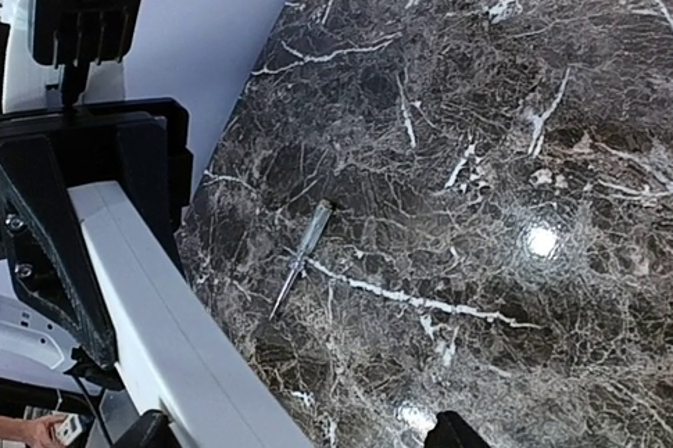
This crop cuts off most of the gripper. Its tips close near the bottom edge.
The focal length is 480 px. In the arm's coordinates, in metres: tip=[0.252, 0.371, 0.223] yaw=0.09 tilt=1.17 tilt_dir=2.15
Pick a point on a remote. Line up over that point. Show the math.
Remote: at (168, 333)
Where the gripper would land: (302, 436)
Gap right in the image: about -0.015 m
Gap up in the image: about 0.021 m
Image right, in the arm's axes = (cos(yaw), sin(yaw)) = (cos(0.09), sin(0.09)) = (0.996, 0.090)
Image up, in the arm's axes = (-sin(yaw), cos(yaw)) = (-0.090, 0.996)
Move = gap right * image right + gap up * image up = -0.015 * (0.996, 0.090) + 0.021 * (-0.090, 0.996) = (-0.017, 0.020) m
New position = tip + move = (0.252, 0.371) + (-0.017, 0.020) = (0.235, 0.391) m
Length of the move = sqrt((-0.017)^2 + 0.020^2) = 0.026 m
Already lined up (within 0.02 m)? 0.026 >= 0.02, so no
